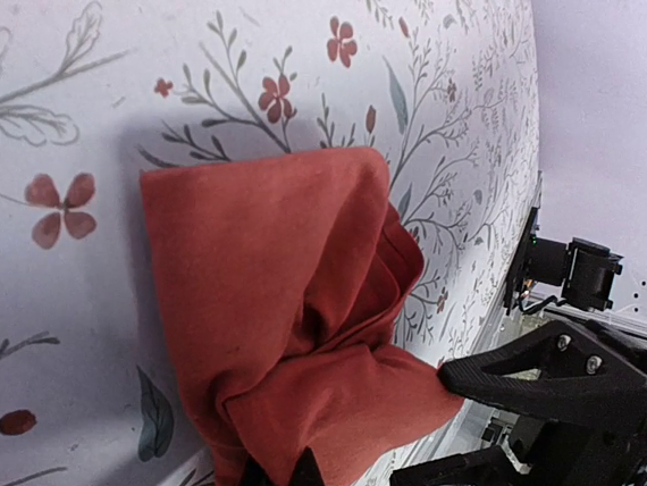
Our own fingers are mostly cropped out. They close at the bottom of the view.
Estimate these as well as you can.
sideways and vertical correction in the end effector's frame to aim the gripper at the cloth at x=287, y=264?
right by 0.1 cm, then up by 5.1 cm
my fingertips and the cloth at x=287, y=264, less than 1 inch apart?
no
